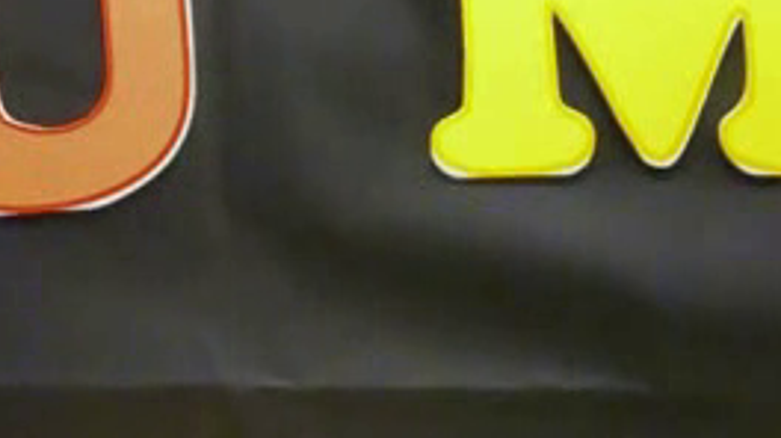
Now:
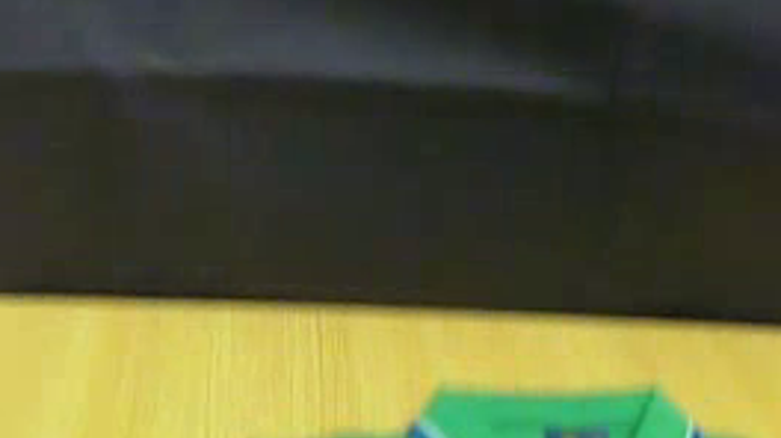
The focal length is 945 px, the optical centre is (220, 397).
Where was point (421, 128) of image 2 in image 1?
[494, 423]
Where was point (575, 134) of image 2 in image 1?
[629, 418]
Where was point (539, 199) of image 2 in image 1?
out of view
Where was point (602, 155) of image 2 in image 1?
[656, 433]
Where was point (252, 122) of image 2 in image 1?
[354, 424]
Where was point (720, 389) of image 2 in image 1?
out of view
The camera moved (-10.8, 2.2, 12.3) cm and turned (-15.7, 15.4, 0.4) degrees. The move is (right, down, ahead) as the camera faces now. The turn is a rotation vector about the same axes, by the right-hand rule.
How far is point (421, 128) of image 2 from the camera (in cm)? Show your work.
In image 1: (494, 423)
Lens distortion: too large to triangulate
Depth by eye ≈ 55.5 cm
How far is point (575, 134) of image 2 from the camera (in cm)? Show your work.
In image 1: (629, 418)
Lens distortion: too large to triangulate
Depth by eye ≈ 54.8 cm
